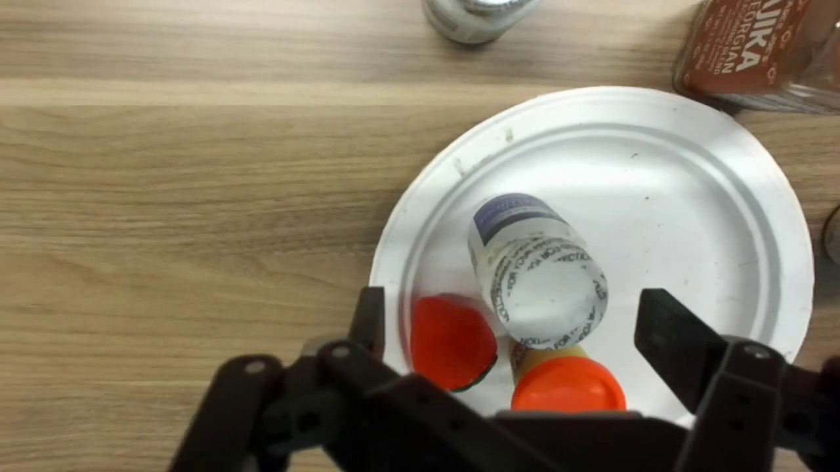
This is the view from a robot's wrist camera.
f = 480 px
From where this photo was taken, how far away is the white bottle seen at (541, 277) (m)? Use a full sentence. Measured from the camera, the white bottle seen at (541, 277) is 0.166 meters away.
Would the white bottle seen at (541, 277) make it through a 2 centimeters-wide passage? No
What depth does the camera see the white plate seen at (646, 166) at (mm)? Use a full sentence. Along the camera's viewing axis, the white plate seen at (646, 166) is 227 millimeters out.
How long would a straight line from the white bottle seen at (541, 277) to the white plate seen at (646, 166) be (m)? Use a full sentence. The distance separating the white bottle seen at (541, 277) and the white plate seen at (646, 166) is roughly 0.100 meters.
